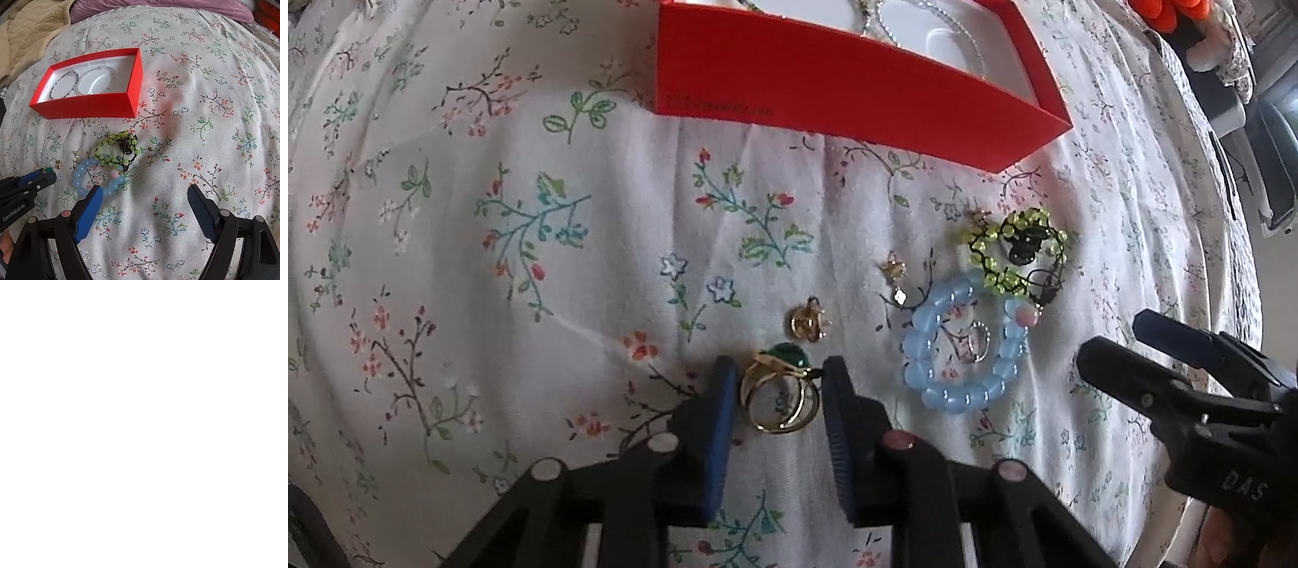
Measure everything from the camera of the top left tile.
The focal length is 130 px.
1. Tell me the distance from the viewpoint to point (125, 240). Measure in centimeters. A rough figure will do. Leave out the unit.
13
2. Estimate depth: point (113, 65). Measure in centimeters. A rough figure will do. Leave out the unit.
18
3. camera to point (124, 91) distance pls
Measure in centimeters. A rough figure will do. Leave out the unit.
16
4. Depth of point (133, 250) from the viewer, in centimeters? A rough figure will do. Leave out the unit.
12
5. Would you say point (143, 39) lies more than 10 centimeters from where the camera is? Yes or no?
Yes
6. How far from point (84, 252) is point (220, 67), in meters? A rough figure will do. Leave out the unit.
0.38
